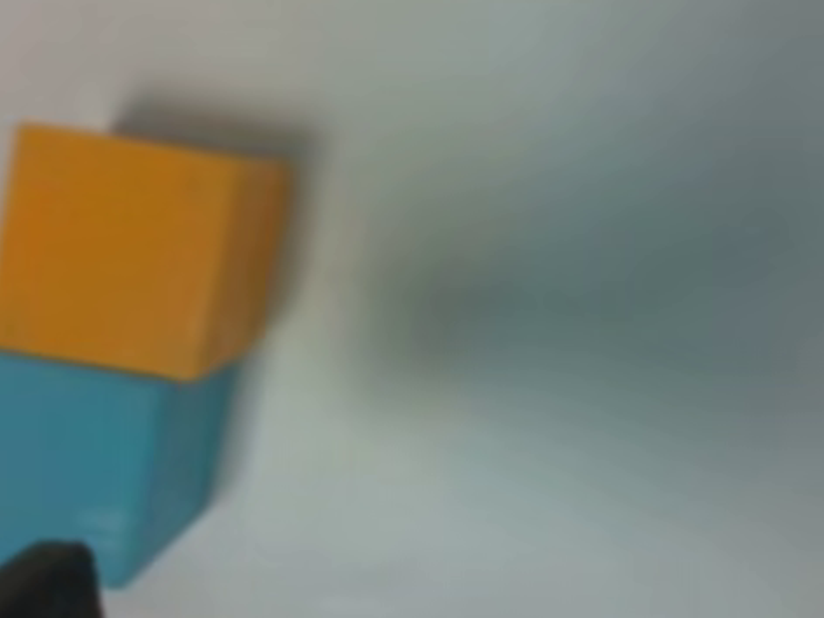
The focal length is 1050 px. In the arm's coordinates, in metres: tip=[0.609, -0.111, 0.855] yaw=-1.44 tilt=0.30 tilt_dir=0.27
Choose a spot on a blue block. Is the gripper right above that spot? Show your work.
Blue block: at (63, 451)
Going straight down, the gripper lands at: (527, 422)
Offset right in the picture ≈ -0.084 m
Offset up in the picture ≈ 0.000 m
Picture right, in the arm's axes = (cos(yaw), sin(yaw)) = (cos(-1.44), sin(-1.44)) = (0.130, -0.991)
Picture up, in the arm's axes = (-sin(yaw), cos(yaw)) = (0.991, 0.130)
Move = offset right · picture right + offset up · picture up = -0.084 · (0.130, -0.991) + 0.000 · (0.991, 0.130) = (-0.011, 0.083) m
Target = tip + move = (0.609, -0.111) + (-0.011, 0.083) = (0.598, -0.028) m
Distance to move = √((-0.011)² + 0.083²) = 0.084 m
Lined up (within 0.02 m)? 0.084 ≥ 0.02, so no
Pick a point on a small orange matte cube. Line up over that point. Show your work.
Small orange matte cube: at (137, 254)
Going straight down, the gripper lands at: (527, 422)
Offset right in the picture ≈ -0.070 m
Offset up in the picture ≈ 0.035 m
Picture right, in the arm's axes = (cos(yaw), sin(yaw)) = (cos(-1.44), sin(-1.44)) = (0.130, -0.991)
Picture up, in the arm's axes = (-sin(yaw), cos(yaw)) = (0.991, 0.130)
Move = offset right · picture right + offset up · picture up = -0.070 · (0.130, -0.991) + 0.035 · (0.991, 0.130) = (0.026, 0.074) m
Target = tip + move = (0.609, -0.111) + (0.026, 0.074) = (0.635, -0.037) m
Distance to move = √(0.026² + 0.074²) = 0.078 m
Lined up before the move (within 0.02 m)? 0.078 ≥ 0.02, so no
